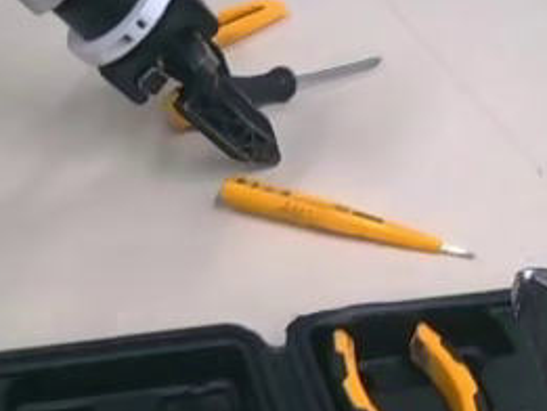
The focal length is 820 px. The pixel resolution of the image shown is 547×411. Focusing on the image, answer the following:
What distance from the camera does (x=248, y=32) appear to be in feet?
1.82

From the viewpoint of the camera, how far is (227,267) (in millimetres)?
379

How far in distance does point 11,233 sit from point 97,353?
0.11m

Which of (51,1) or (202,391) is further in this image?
(51,1)

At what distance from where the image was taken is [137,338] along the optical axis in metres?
0.31

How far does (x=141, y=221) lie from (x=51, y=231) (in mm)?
44

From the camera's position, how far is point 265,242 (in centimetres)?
39.5

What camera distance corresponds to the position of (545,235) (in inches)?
16.40

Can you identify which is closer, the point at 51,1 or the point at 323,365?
the point at 323,365

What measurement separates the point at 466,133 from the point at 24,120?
0.25m

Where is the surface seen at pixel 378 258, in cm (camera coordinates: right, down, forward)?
(4.7, 2.5, 39.2)

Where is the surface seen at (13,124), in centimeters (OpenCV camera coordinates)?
(-14.7, -4.6, 45.6)

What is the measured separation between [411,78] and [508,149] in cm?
8.2

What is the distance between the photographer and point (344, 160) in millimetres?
451

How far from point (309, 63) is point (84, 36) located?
0.575 feet

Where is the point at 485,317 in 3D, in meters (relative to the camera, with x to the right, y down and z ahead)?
(0.081, 0.044, 0.333)

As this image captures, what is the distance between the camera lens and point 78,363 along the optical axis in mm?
300

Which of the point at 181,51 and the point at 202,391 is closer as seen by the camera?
the point at 202,391

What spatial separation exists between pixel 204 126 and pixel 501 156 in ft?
0.55

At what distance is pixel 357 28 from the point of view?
57.3 centimetres

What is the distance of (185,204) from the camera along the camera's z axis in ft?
1.35
